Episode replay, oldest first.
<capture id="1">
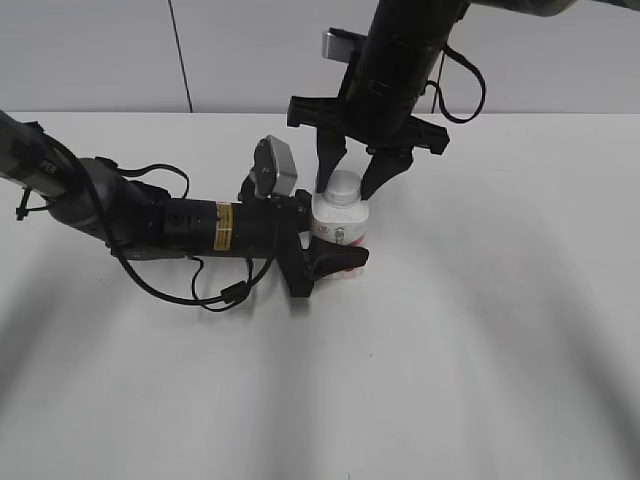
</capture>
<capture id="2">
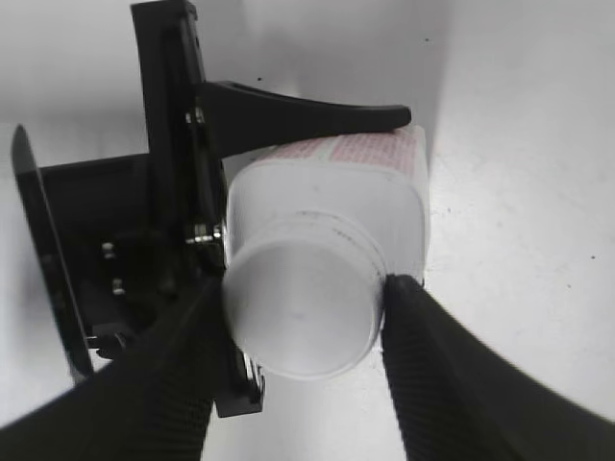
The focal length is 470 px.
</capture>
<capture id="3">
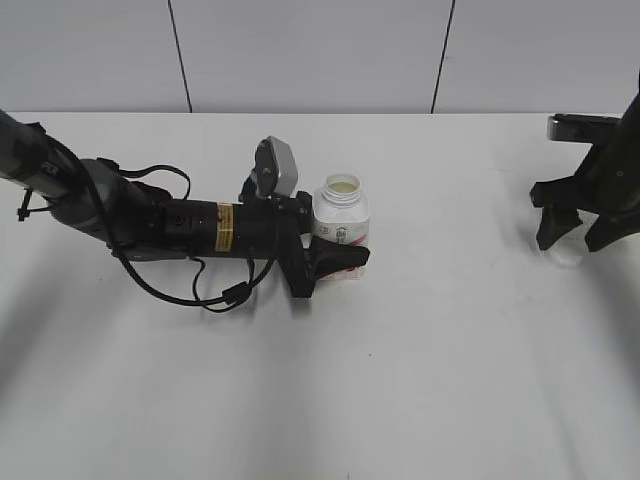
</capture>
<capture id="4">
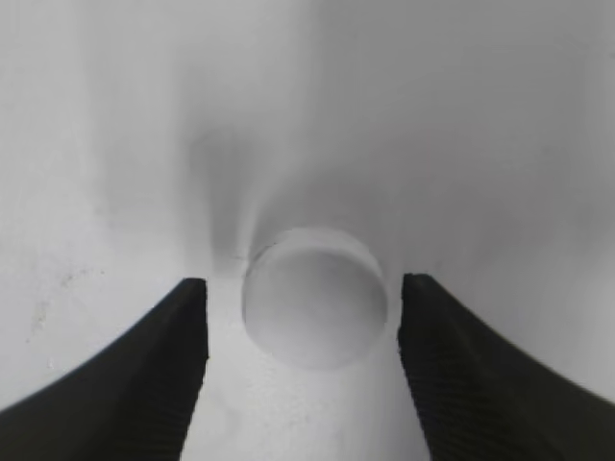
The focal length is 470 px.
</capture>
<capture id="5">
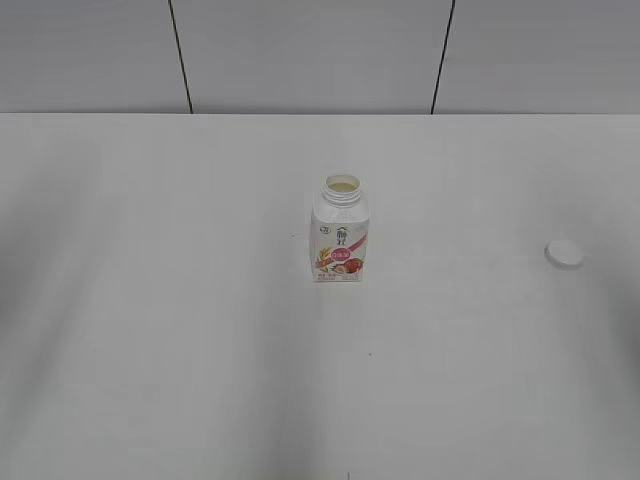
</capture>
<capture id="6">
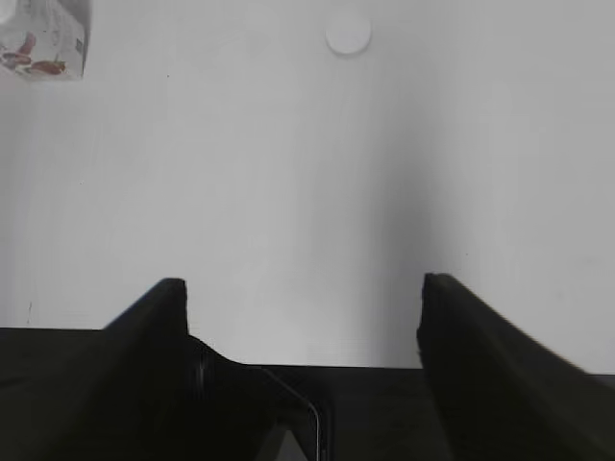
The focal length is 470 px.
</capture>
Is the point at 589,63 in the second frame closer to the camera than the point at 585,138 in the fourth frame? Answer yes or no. No
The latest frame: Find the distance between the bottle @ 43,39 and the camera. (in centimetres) 37.1
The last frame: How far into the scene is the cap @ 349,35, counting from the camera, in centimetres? 40.4
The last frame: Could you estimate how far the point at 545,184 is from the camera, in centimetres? 37.9
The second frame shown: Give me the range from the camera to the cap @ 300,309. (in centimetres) 10.6
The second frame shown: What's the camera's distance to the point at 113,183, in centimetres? 15.1
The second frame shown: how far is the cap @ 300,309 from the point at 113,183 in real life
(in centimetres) 8.1
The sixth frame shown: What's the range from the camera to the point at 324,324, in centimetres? 38.3
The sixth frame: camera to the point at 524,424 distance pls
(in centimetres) 7.0
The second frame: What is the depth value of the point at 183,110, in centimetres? 16.1
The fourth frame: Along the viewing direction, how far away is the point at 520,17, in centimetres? 11.3
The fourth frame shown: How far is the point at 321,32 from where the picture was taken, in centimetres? 11.7
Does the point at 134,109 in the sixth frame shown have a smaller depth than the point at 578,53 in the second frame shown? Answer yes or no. No
